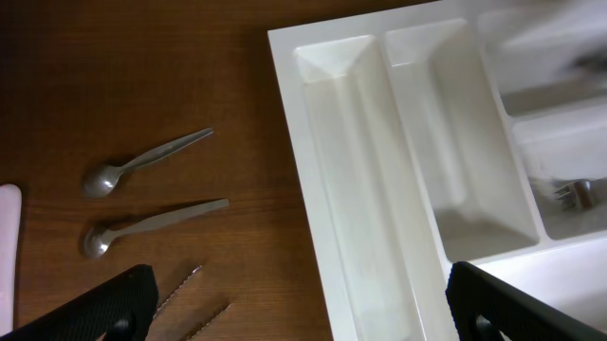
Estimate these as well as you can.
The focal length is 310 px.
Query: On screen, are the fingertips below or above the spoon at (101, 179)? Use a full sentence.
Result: The fingertips appear below the spoon at (101, 179) in the 2D image.
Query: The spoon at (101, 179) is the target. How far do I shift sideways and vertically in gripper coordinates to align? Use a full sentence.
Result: To center the spoon at (101, 179) on the tool axis, the gripper moves 18.2 centimeters to the left and 5.5 centimeters down.
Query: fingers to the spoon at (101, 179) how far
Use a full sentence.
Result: From the fingertips, the distance to the spoon at (101, 179) comes to 25.6 centimeters.
